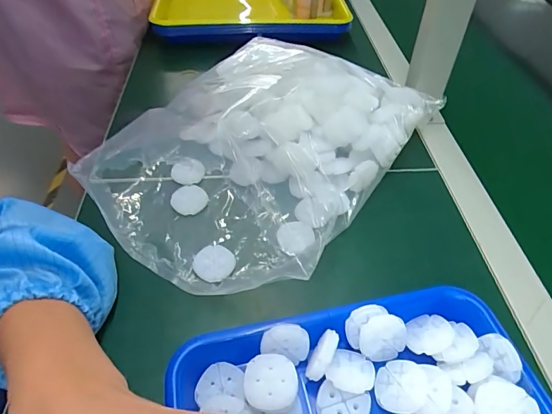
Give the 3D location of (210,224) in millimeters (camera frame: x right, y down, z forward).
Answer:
(-66, 18, 407)

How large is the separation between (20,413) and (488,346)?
293 millimetres

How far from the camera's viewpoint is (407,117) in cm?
47.2

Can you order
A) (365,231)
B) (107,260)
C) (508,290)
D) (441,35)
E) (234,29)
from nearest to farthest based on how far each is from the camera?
1. (107,260)
2. (365,231)
3. (441,35)
4. (508,290)
5. (234,29)

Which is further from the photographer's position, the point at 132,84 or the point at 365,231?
the point at 132,84

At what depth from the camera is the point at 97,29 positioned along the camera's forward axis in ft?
2.051

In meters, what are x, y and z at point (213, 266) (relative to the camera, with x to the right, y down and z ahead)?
(-0.057, 0.054, 0.364)

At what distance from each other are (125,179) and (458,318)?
14.15 inches

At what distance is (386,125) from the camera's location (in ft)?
1.470

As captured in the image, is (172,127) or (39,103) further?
(39,103)

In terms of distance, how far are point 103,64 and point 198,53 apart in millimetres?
163

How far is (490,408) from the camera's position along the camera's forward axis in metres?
0.253

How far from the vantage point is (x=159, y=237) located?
15.30 inches

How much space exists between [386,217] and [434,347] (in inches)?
5.59

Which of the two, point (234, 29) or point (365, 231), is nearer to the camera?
point (365, 231)

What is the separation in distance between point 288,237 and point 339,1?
660 millimetres

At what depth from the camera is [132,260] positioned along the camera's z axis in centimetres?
37.4

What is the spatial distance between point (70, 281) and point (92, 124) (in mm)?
535

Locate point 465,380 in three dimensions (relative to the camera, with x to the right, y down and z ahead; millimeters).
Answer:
(128, 118, 271)

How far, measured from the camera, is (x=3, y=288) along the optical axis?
0.880 feet

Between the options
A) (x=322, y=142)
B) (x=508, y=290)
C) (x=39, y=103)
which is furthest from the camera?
(x=39, y=103)

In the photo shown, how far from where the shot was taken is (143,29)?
68.4cm

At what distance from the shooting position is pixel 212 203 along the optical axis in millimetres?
428
